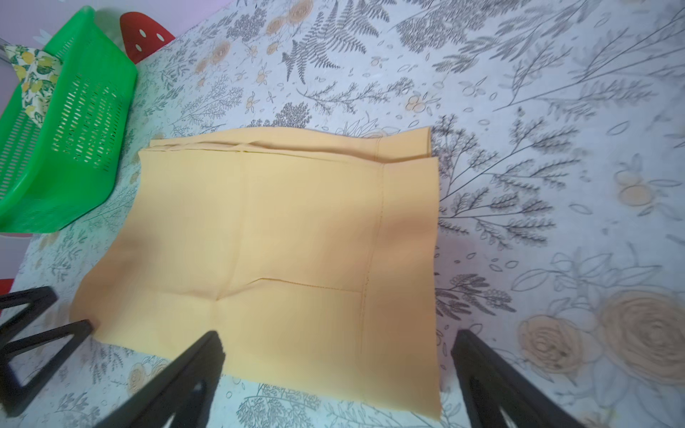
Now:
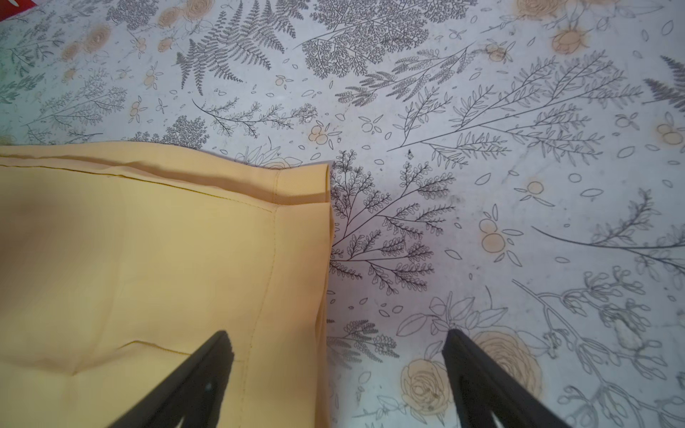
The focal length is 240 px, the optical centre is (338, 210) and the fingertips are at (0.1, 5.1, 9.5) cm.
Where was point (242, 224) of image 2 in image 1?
[349, 181]
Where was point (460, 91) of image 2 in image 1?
[582, 41]
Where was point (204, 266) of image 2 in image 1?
[315, 220]
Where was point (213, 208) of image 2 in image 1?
[322, 170]
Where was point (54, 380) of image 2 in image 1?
[203, 303]
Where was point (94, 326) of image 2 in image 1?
[226, 268]
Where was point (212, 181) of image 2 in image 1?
[319, 150]
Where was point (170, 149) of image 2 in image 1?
[280, 130]
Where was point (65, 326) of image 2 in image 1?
[209, 266]
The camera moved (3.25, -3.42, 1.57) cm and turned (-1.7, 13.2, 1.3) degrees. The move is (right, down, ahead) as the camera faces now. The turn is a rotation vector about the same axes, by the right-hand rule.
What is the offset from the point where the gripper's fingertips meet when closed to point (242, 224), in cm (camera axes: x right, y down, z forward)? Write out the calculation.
Same point in image 1: (349, 181)
Lens distortion: small
Corrected for the turn = (349, 181) rotated by (1.7, -13.2, -1.3) degrees = (292, 174)
Disparity in x = 292 - 242 = 50 px
Pixels from centre = 292 - 338 = -46 px
Depth = (focal length * move right - pixels from centre * move ahead) / disparity = (240 * 3.25 - (-46) * 1.57) / 50 = (780 - (-72.22)) / 50 = 852.22 / 50 = 17.0 cm
Right of the camera = (x - centre x) * depth / focal length = (242 - 338) * 17.0 / 240 = -6.8 cm
Down from the camera = (y - centre y) * depth / focal length = (224 - 210) * 17.0 / 240 = 1.0 cm
Offset = (right, down, depth) - fingertips = (-6.8, 1.0, 17.0) - (0.1, 5.1, 9.5) = (-6.9, -4.1, 7.5) cm
Between the fingers? no
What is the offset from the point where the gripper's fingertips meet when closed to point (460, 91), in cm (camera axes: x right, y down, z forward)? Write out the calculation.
Same point in image 1: (582, 41)
Lens distortion: small, but non-square pixels can throw off triangulation
Estimated depth ≈ 18.0 cm
Right of the camera ≈ 9.2 cm
Down from the camera ≈ -8.3 cm
Offset = (right, down, depth) - fingertips = (9.2, -8.3, 18.0) - (0.1, 5.1, 9.5) = (9.1, -13.4, 8.5) cm
Between the fingers? no
